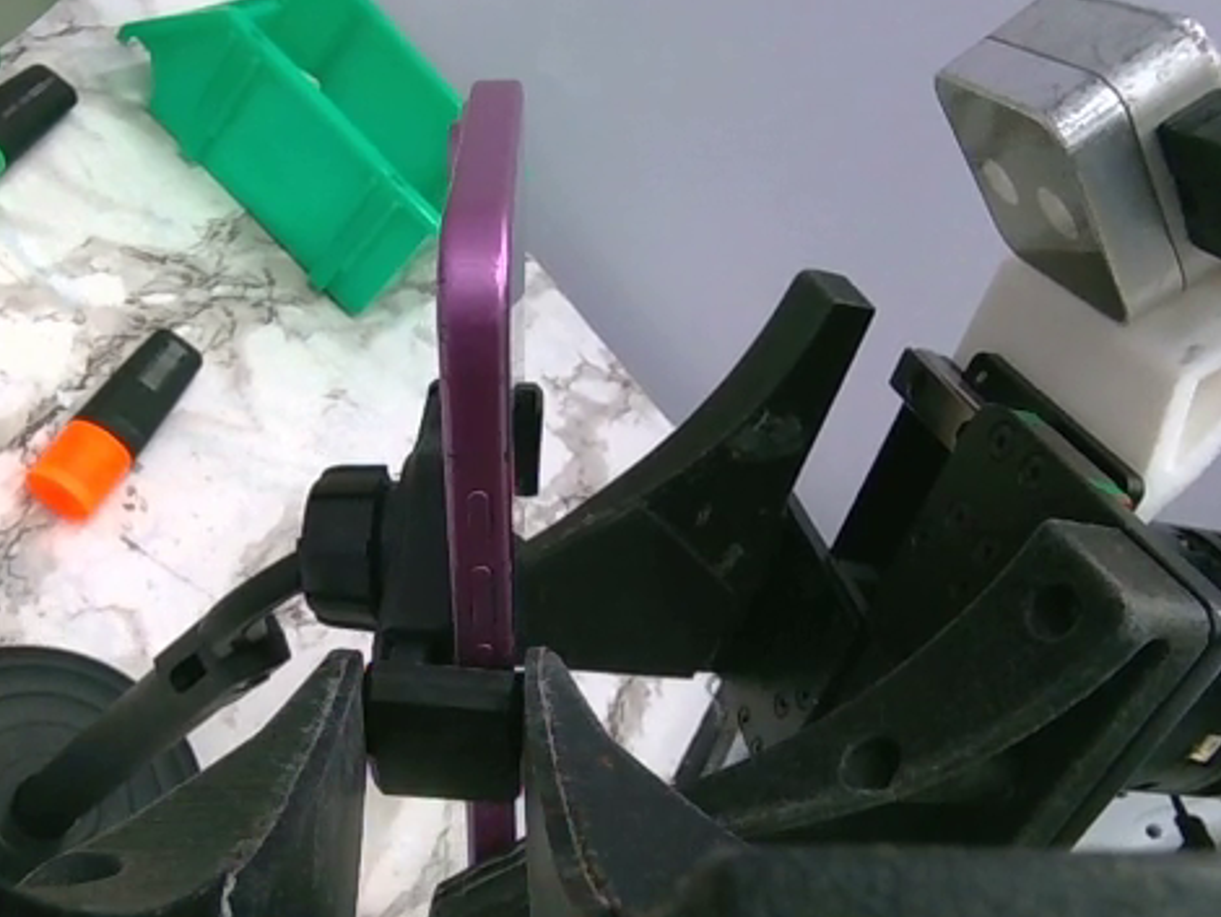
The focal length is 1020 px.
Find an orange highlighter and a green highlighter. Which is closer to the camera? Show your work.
Orange highlighter: at (87, 458), depth ≈ 37.1 cm
Green highlighter: at (1, 125), depth ≈ 42.2 cm
Comparison: 37.1 < 42.2
Answer: orange highlighter
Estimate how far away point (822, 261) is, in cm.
64.3
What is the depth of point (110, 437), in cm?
38.1
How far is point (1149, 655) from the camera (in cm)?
12.9
